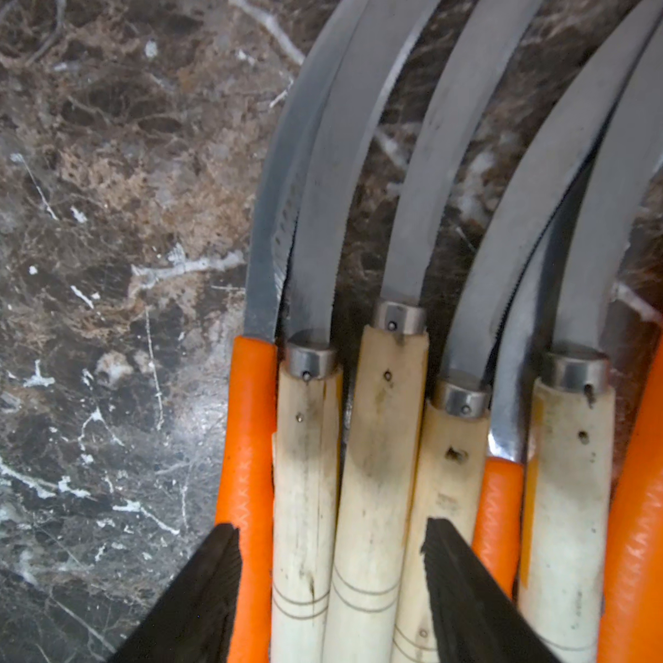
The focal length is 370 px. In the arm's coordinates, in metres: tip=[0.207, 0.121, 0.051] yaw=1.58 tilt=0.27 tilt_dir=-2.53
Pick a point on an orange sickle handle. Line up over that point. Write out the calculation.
Orange sickle handle: pixel (498, 526)
Spot straight below the gripper: (345, 485)
Error right in the picture ≈ 0.050 m
Error up in the picture ≈ -0.016 m
Picture right, in the arm's axes = (cos(yaw), sin(yaw)) = (cos(1.58), sin(1.58)) = (-0.009, 1.000)
Picture up, in the arm's axes = (-sin(yaw), cos(yaw)) = (-1.000, -0.009)
Move = error right * picture right + error up * picture up = 0.050 * (-0.009, 1.000) + (-0.016) * (-1.000, -0.009) = (0.016, 0.050) m
New position = tip + move = (0.207, 0.121) + (0.016, 0.050) = (0.223, 0.171) m
Length of the move = sqrt(0.016^2 + 0.050^2) = 0.052 m
Lined up before the move (within 0.02 m)? 0.052 >= 0.02, so no
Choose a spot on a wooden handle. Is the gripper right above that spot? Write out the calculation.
Wooden handle: pixel (391, 371)
Spot straight below the gripper: (345, 485)
Error right in the picture ≈ 0.012 m
Error up in the picture ≈ 0.035 m
Picture right, in the arm's axes = (cos(yaw), sin(yaw)) = (cos(1.58), sin(1.58)) = (-0.009, 1.000)
Picture up, in the arm's axes = (-sin(yaw), cos(yaw)) = (-1.000, -0.009)
Move = error right * picture right + error up * picture up = 0.012 * (-0.009, 1.000) + 0.035 * (-1.000, -0.009) = (-0.035, 0.012) m
New position = tip + move = (0.207, 0.121) + (-0.035, 0.012) = (0.172, 0.133) m
Length of the move = sqrt((-0.035)^2 + 0.012^2) = 0.037 m
Lined up (within 0.02 m)? 0.037 >= 0.02, so no
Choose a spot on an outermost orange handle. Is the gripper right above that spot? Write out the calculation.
Outermost orange handle: pixel (660, 493)
Spot straight below the gripper: (345, 485)
Error right in the picture ≈ 0.093 m
Error up in the picture ≈ 0.002 m
Picture right, in the arm's axes = (cos(yaw), sin(yaw)) = (cos(1.58), sin(1.58)) = (-0.009, 1.000)
Picture up, in the arm's axes = (-sin(yaw), cos(yaw)) = (-1.000, -0.009)
Move = error right * picture right + error up * picture up = 0.093 * (-0.009, 1.000) + 0.002 * (-1.000, -0.009) = (-0.003, 0.093) m
New position = tip + move = (0.207, 0.121) + (-0.003, 0.093) = (0.204, 0.214) m
Length of the move = sqrt((-0.003)^2 + 0.093^2) = 0.093 m
Lined up (within 0.02 m)? 0.093 >= 0.02, so no
